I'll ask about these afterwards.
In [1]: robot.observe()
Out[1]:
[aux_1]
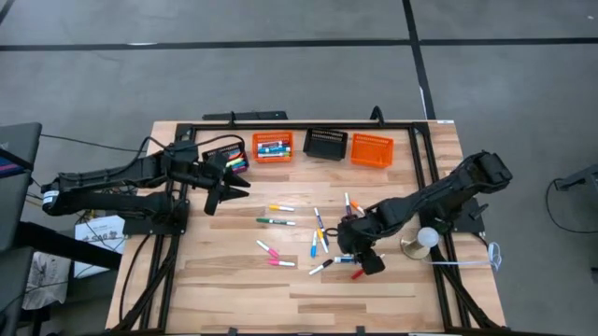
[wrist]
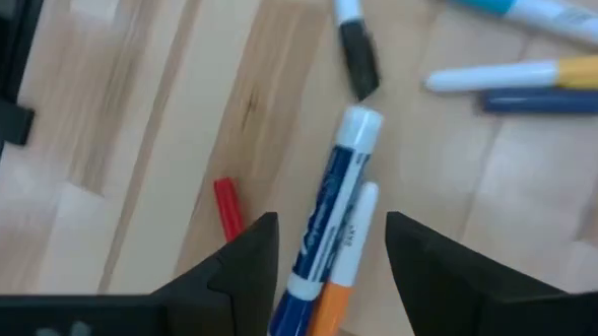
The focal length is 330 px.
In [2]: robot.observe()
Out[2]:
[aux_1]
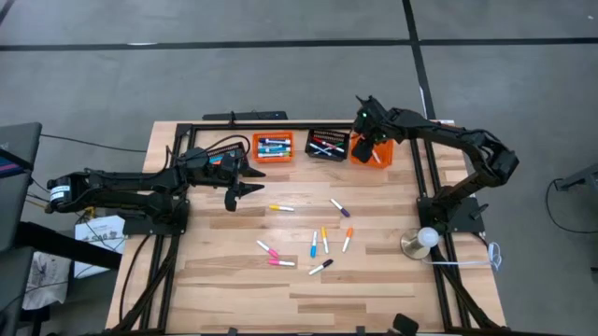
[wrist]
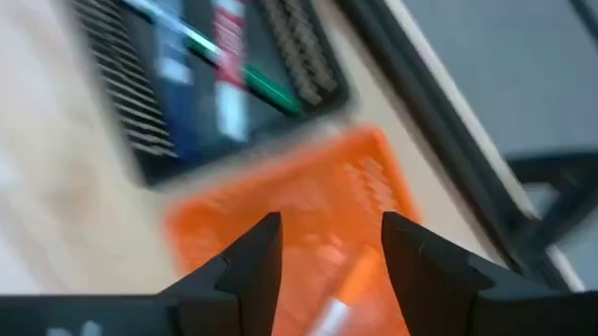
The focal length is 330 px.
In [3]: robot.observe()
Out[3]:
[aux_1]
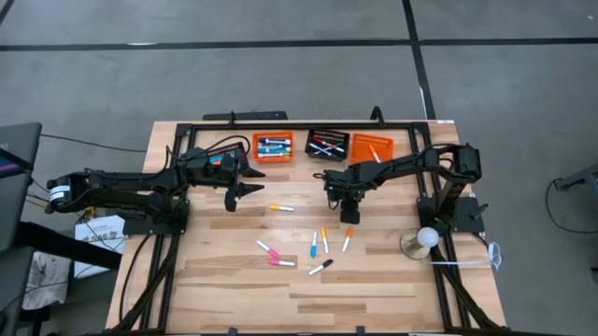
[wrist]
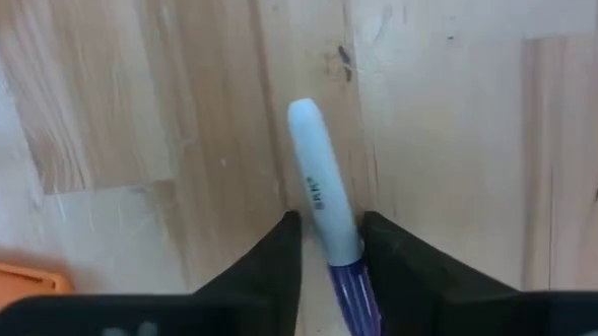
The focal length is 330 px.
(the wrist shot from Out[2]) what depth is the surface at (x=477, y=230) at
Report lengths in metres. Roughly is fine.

0.23 m

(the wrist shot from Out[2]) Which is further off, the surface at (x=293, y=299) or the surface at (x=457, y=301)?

The surface at (x=293, y=299)

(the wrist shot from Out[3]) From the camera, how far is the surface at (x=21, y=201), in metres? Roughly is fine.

0.10 m

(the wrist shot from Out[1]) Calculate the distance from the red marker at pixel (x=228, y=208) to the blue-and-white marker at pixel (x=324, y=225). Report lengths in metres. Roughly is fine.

0.05 m

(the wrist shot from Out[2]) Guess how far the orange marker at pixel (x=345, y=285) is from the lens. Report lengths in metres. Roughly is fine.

0.21 m

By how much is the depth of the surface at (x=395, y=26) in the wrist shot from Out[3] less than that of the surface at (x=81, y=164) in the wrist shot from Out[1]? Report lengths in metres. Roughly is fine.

0.11 m

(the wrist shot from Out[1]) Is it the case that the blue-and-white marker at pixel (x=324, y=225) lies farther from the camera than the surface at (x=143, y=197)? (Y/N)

N

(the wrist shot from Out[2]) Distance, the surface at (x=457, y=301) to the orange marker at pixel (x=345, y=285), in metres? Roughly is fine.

0.15 m

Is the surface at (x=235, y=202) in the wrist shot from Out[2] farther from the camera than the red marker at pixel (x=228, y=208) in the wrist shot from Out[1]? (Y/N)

Y

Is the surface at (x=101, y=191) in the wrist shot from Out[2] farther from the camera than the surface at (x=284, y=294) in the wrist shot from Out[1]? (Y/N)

Y

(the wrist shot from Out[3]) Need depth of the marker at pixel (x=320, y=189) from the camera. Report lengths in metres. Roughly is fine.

0.10 m

